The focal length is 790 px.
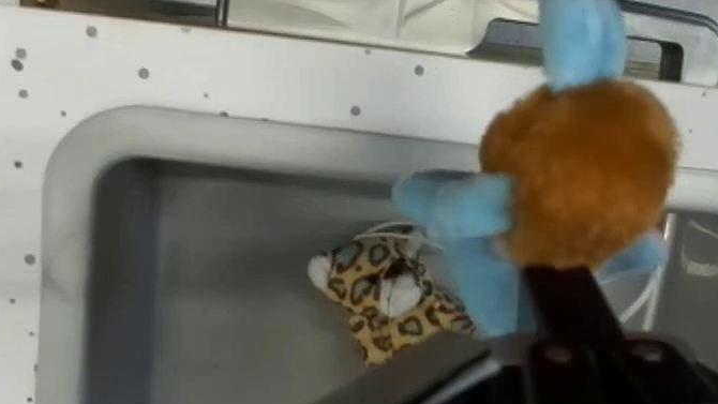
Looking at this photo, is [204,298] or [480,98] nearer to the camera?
[480,98]

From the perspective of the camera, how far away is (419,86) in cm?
23.3

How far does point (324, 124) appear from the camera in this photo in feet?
0.769

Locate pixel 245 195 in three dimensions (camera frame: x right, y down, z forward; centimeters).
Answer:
(-4.2, -0.2, 29.9)

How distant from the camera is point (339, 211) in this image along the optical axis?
0.301 metres

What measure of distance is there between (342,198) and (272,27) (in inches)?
3.86

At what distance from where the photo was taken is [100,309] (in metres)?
0.252

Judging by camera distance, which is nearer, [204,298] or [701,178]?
[701,178]

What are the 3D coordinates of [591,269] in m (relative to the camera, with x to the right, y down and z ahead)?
(0.048, 0.014, 0.157)

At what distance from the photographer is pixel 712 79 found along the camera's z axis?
0.368 meters

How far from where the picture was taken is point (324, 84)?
23.2 centimetres

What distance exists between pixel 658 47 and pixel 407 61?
19.8 centimetres

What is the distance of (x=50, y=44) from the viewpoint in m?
0.226

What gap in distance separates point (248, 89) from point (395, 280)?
9.1 cm

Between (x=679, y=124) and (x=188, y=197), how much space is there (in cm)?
17.5

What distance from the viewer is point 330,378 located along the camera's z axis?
316 mm

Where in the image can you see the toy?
[585, 178]
